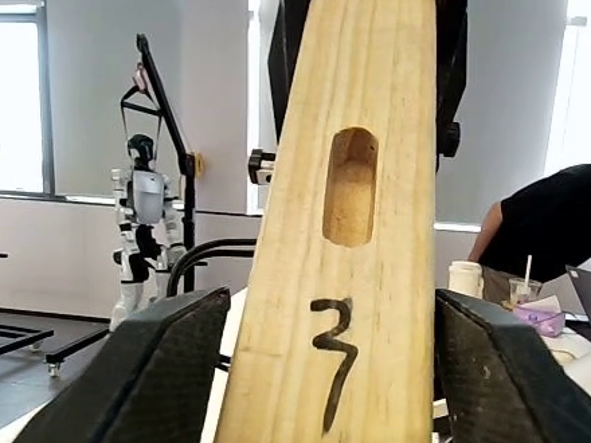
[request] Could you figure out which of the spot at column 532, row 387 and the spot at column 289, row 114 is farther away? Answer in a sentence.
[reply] When the spot at column 532, row 387 and the spot at column 289, row 114 are compared by camera distance, the farther is the spot at column 289, row 114.
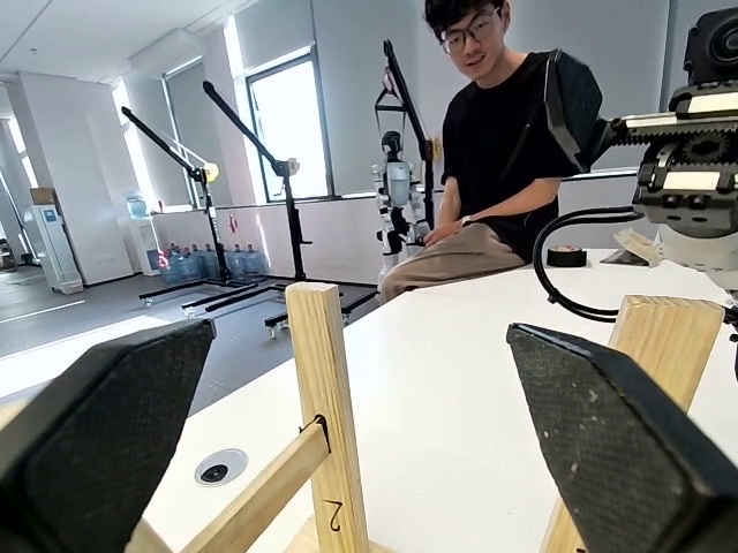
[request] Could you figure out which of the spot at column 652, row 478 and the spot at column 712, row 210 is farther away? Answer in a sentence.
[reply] When the spot at column 652, row 478 and the spot at column 712, row 210 are compared by camera distance, the farther is the spot at column 712, row 210.
